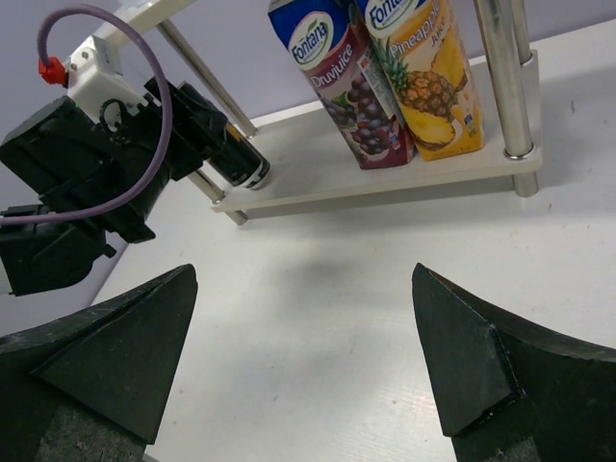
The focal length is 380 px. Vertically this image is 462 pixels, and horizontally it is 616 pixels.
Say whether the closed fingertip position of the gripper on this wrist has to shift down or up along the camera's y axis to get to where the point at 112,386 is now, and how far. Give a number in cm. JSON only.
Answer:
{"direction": "down", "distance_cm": 1.9}

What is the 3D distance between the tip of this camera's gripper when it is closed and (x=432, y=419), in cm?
28.0

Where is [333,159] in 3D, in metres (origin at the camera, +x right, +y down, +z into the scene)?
(0.026, -0.102, 0.553)

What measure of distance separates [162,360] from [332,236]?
444mm

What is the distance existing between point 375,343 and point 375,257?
4.54 inches

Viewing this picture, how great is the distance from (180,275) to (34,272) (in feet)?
0.865

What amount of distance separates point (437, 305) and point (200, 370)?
494 millimetres

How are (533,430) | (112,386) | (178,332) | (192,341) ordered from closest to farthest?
(533,430)
(112,386)
(178,332)
(192,341)

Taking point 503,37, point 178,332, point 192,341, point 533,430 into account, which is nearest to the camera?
point 533,430

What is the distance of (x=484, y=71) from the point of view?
19.32 inches

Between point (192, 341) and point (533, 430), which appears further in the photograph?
point (192, 341)

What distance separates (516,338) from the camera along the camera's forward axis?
0.077m

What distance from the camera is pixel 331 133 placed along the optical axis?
23.34 inches

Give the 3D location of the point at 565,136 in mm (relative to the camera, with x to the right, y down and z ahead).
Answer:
(303, -112, 453)

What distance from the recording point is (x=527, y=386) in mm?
66

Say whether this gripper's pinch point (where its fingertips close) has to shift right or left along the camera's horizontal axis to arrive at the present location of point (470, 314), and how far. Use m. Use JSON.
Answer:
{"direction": "right", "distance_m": 0.044}

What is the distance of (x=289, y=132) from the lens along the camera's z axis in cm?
66.2

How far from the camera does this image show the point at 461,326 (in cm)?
9.7

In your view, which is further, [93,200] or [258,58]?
[258,58]

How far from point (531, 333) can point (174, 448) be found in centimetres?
52.1

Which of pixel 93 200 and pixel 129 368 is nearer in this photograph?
pixel 129 368

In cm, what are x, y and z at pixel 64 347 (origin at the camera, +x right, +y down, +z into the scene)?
(-4.9, 2.3, 7.3)

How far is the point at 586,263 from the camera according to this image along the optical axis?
1.183 ft

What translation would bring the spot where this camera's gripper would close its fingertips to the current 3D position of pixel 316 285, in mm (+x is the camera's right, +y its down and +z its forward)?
(6, 58, 367)

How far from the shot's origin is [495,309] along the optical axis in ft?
0.324

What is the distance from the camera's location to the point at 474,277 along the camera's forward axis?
1.345 ft

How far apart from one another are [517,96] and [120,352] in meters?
0.371
